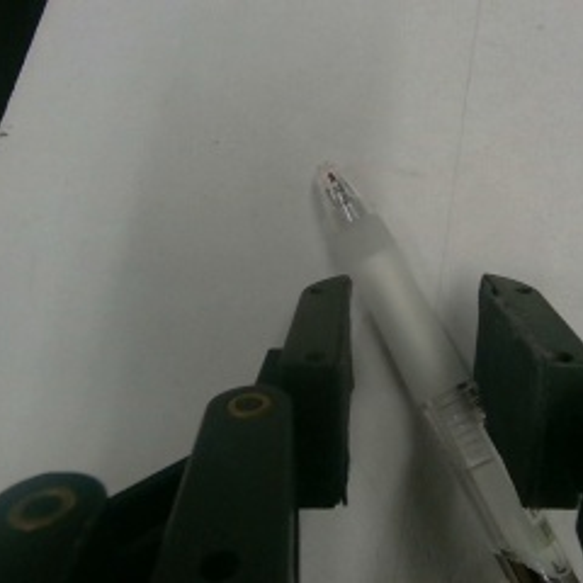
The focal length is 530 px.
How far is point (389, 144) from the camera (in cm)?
12.4
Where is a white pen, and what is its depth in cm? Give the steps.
Position in the image: (368, 253)
Edges: (411, 393), (464, 364)
Span in the image = √((464 − 411)² + (393 − 364)²) = 60 px
Physical span ≈ 1.2 cm
Distance from the camera = focal length × physical span / span in the image = 530 × 1.2 / 60 = 10.6 cm
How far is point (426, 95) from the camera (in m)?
0.127
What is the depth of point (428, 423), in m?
0.107
